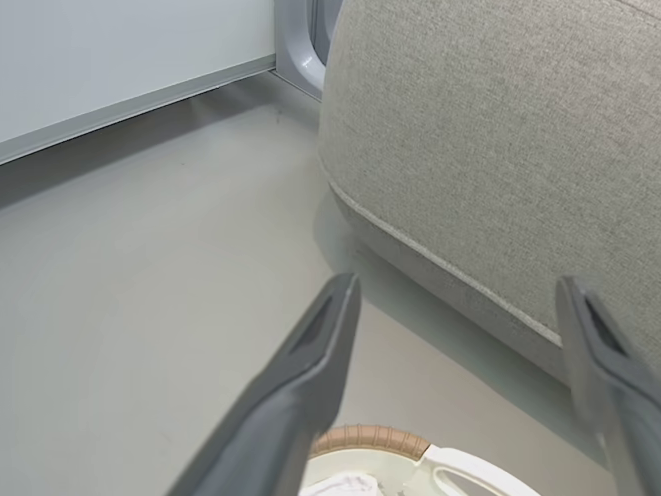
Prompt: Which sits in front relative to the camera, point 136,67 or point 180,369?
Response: point 180,369

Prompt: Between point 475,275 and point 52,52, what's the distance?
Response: It's about 409 millimetres.

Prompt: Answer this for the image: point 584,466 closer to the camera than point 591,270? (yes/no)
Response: No

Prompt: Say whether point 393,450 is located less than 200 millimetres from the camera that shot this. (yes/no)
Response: No

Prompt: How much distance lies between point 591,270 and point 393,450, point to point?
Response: Roughly 163 millimetres in a straight line.

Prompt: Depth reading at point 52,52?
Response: I'd say 473 millimetres.

